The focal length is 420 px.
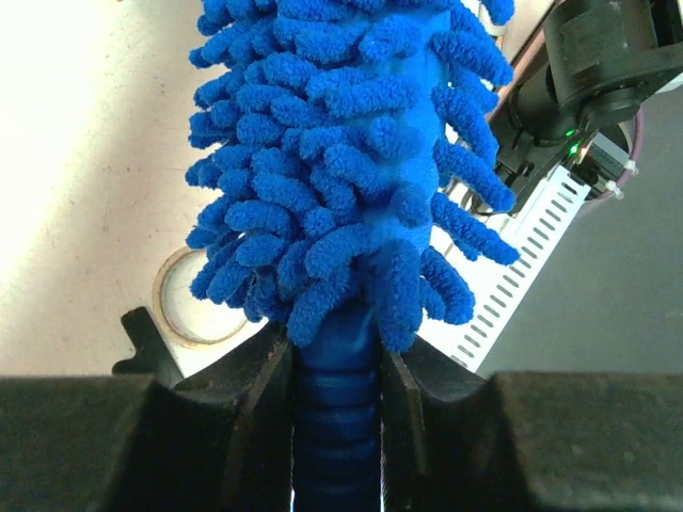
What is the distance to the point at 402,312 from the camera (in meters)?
0.09

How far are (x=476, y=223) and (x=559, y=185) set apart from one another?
1.156 feet

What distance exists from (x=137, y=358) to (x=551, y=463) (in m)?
0.37

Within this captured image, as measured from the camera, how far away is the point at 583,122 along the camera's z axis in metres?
0.30

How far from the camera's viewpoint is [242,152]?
0.11m

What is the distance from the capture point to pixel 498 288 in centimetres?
38.7

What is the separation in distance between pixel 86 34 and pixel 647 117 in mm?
539

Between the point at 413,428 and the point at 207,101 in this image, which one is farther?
the point at 207,101

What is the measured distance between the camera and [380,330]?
9.6cm

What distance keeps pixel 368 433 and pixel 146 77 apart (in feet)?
1.25

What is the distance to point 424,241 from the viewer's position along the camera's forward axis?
0.334 feet

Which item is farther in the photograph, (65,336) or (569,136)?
(569,136)

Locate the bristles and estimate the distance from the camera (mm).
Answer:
(342,160), 91 mm

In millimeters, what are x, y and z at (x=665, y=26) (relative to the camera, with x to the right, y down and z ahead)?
(201, -143, 259)

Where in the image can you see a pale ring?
(187, 304)

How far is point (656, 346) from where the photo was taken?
39.8 cm

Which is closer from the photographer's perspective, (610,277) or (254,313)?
(254,313)

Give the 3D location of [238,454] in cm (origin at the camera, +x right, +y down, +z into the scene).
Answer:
(-1.4, 2.7, 5.6)

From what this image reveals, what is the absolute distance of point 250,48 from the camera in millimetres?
109
